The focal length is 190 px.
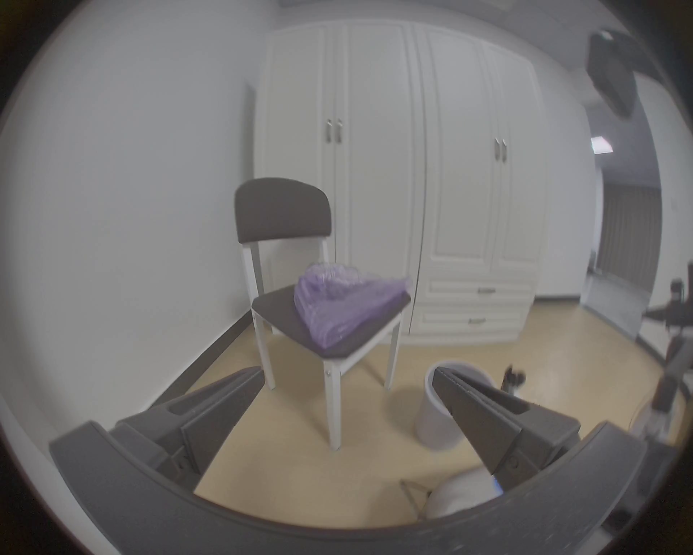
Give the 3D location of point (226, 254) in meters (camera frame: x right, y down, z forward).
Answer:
(-0.669, -0.130, 0.934)

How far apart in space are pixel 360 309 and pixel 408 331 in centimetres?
67.6

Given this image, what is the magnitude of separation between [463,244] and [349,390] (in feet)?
2.744

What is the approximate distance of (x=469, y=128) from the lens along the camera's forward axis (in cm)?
61.6

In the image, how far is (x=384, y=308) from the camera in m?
0.451

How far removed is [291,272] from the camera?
2.996 feet

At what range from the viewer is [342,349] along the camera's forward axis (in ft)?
1.088

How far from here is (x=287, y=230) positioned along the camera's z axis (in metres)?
0.603

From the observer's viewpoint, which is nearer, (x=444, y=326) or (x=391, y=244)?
(x=391, y=244)

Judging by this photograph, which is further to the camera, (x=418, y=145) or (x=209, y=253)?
(x=209, y=253)

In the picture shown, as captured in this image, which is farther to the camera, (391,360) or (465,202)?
(465,202)

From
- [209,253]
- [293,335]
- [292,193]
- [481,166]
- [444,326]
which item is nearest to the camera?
[293,335]

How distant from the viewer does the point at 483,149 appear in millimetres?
639

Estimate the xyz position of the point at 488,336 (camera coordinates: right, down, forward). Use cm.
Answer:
(85.6, 35.2, 93.6)

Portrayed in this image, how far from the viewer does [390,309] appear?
0.477m

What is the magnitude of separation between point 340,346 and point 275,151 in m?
0.874

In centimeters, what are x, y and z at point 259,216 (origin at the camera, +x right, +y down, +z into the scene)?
(-26.3, -18.7, 51.8)

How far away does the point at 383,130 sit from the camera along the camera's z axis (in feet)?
2.199

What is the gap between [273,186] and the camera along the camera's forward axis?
542 millimetres

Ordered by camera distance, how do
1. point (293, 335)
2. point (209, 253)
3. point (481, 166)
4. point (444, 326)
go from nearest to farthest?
point (293, 335) < point (481, 166) < point (209, 253) < point (444, 326)

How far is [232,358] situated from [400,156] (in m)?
1.261

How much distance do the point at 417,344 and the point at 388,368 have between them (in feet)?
1.291

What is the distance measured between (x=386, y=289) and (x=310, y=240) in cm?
47.5
